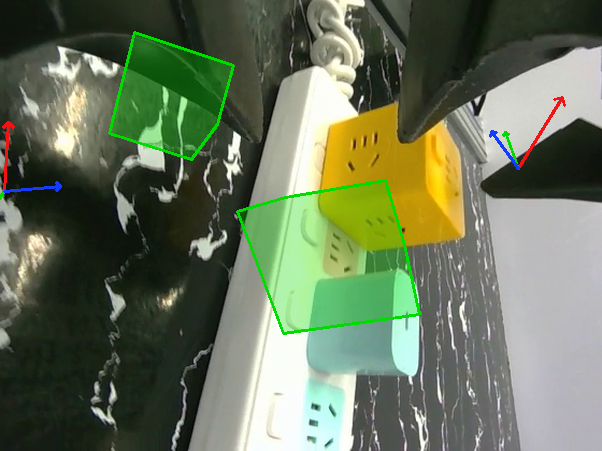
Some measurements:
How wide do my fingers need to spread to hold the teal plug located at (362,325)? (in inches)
1.9 inches
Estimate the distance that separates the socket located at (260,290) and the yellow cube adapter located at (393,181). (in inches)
3.1 inches
